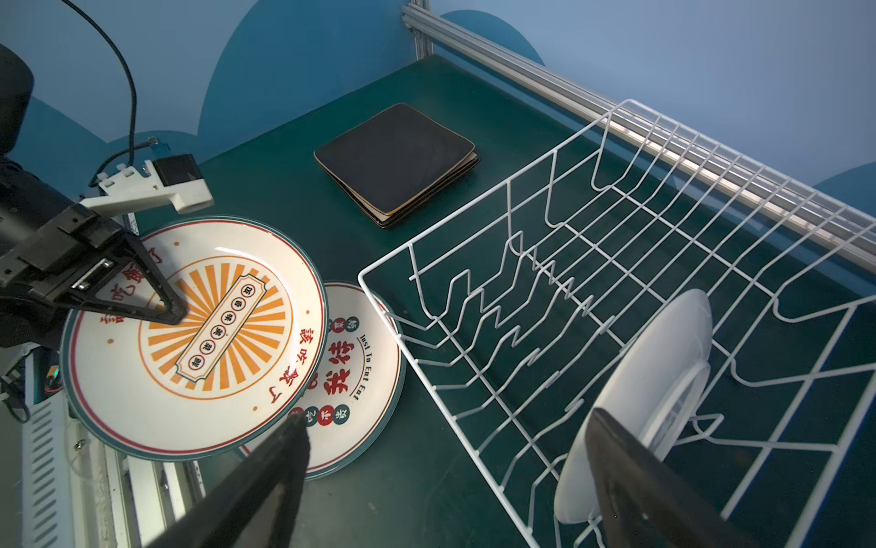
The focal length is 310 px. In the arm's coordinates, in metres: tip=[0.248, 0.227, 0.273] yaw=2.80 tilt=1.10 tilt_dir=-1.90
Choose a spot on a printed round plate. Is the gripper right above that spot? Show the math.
Printed round plate: at (348, 402)
Where the gripper would land: (445, 470)
Gap right in the picture ≈ -0.107 m
Gap up in the picture ≈ 0.060 m
Picture right, in the arm's axes = (cos(yaw), sin(yaw)) = (cos(2.80), sin(2.80)) = (-0.942, 0.335)
Picture up, in the arm's axes = (-sin(yaw), cos(yaw)) = (-0.335, -0.942)
Move = gap right × picture right + gap up × picture up = -0.107 × (-0.942, 0.335) + 0.060 × (-0.335, -0.942) = (0.081, -0.092) m
Goal = tip + move = (0.248, 0.227) + (0.081, -0.092) = (0.329, 0.135) m
Length of the move = √(0.081² + (-0.092)²) = 0.123 m
Lined up (within 0.02 m)? 0.123 ≥ 0.02, so no
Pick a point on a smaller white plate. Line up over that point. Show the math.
Smaller white plate: at (652, 391)
Where the gripper would land: (445, 470)
Gap right in the picture ≈ 0.134 m
Gap up in the picture ≈ 0.030 m
Picture right, in the arm's axes = (cos(yaw), sin(yaw)) = (cos(2.80), sin(2.80)) = (-0.942, 0.335)
Picture up, in the arm's axes = (-sin(yaw), cos(yaw)) = (-0.335, -0.942)
Move = gap right × picture right + gap up × picture up = 0.134 × (-0.942, 0.335) + 0.030 × (-0.335, -0.942) = (-0.136, 0.017) m
Goal = tip + move = (0.248, 0.227) + (-0.136, 0.017) = (0.112, 0.244) m
Length of the move = √((-0.136)² + 0.017²) = 0.137 m
Lined up before moving (within 0.02 m)? 0.137 ≥ 0.02, so no
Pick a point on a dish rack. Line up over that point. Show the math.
Dish rack: at (527, 290)
Where the gripper would land: (445, 470)
Gap right in the picture ≈ 0.112 m
Gap up in the picture ≈ 0.182 m
Picture right, in the arm's axes = (cos(yaw), sin(yaw)) = (cos(2.80), sin(2.80)) = (-0.942, 0.335)
Picture up, in the arm's axes = (-sin(yaw), cos(yaw)) = (-0.335, -0.942)
Move = gap right × picture right + gap up × picture up = 0.112 × (-0.942, 0.335) + 0.182 × (-0.335, -0.942) = (-0.166, -0.134) m
Goal = tip + move = (0.248, 0.227) + (-0.166, -0.134) = (0.082, 0.093) m
Length of the move = √((-0.166)² + (-0.134)²) = 0.213 m
Lined up before moving (within 0.02 m)? 0.213 ≥ 0.02, so no
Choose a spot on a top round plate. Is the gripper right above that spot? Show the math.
Top round plate: at (180, 391)
Where the gripper would land: (445, 470)
Gap right in the picture ≈ -0.218 m
Gap up in the picture ≈ 0.048 m
Picture right, in the arm's axes = (cos(yaw), sin(yaw)) = (cos(2.80), sin(2.80)) = (-0.942, 0.335)
Picture up, in the arm's axes = (-sin(yaw), cos(yaw)) = (-0.335, -0.942)
Move = gap right × picture right + gap up × picture up = -0.218 × (-0.942, 0.335) + 0.048 × (-0.335, -0.942) = (0.189, -0.118) m
Goal = tip + move = (0.248, 0.227) + (0.189, -0.118) = (0.437, 0.109) m
Length of the move = √(0.189² + (-0.118)²) = 0.223 m
Lined up (within 0.02 m)? 0.223 ≥ 0.02, so no
